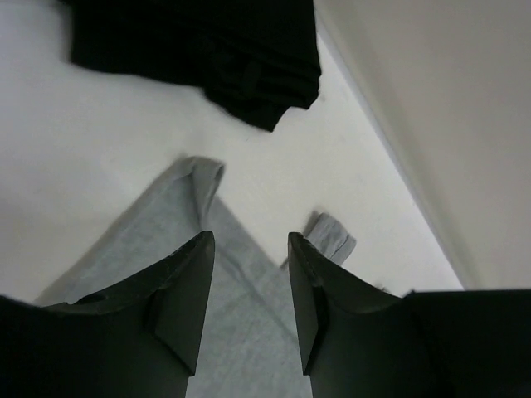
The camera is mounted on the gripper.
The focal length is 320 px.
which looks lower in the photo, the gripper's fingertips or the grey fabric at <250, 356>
the grey fabric at <250, 356>
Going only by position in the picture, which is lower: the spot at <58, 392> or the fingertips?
the spot at <58, 392>
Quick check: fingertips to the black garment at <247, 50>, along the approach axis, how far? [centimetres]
14.3
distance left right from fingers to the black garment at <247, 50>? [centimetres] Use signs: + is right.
-0.3
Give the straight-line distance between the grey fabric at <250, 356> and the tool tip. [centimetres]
15.9
